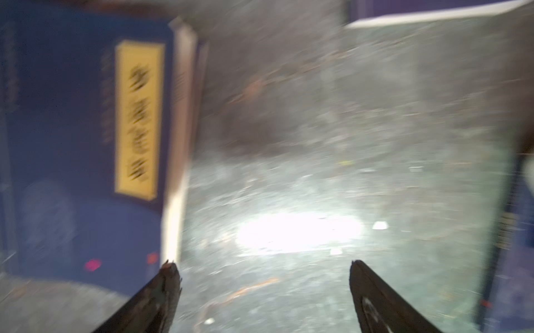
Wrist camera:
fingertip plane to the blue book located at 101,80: 2.8 inches
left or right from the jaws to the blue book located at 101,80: left
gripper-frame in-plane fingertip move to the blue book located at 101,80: left by 4.2 inches / up by 3.1 inches
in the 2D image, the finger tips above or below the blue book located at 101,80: below
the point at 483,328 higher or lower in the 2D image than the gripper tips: lower
